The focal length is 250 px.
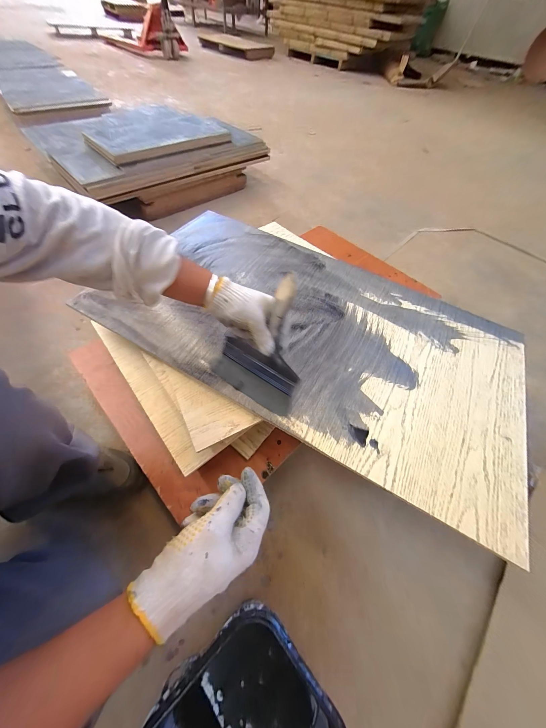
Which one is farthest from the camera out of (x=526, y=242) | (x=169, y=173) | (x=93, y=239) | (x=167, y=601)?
(x=526, y=242)

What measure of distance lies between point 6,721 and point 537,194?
8.894 ft

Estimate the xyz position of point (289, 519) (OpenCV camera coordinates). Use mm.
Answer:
(37, 351, 558)

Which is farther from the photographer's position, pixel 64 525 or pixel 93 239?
pixel 64 525

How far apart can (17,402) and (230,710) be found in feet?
1.818

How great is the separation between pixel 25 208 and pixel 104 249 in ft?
0.234

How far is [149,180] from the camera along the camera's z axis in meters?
1.012

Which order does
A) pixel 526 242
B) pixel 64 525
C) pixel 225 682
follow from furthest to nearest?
pixel 526 242, pixel 64 525, pixel 225 682

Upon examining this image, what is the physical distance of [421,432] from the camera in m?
0.442

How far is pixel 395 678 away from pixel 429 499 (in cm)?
32.9

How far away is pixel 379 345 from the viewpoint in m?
0.541

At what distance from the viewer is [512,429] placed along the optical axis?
1.488ft

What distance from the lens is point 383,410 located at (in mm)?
459

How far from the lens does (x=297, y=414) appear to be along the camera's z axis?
442 millimetres

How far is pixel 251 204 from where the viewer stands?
128.6 cm

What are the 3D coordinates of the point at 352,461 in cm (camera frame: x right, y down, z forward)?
(13.0, 16.0, 40.6)

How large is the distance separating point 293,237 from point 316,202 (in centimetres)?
72.3

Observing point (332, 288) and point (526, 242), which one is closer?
point (332, 288)

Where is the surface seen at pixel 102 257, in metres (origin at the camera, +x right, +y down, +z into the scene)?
(-0.209, -0.131, 0.303)

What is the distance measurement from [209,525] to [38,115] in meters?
2.451

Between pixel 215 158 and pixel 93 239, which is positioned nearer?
pixel 93 239

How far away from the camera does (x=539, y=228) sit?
1.428m

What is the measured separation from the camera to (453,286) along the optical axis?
3.515 feet
